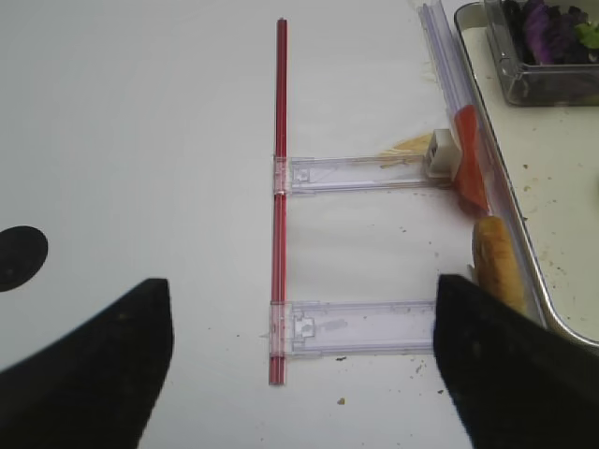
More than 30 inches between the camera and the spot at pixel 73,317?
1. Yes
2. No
2

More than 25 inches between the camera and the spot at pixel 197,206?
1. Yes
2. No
2

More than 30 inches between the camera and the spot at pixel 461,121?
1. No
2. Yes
1

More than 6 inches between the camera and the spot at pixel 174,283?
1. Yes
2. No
1

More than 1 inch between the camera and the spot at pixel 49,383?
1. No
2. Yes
2

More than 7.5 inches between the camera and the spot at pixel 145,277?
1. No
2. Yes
2

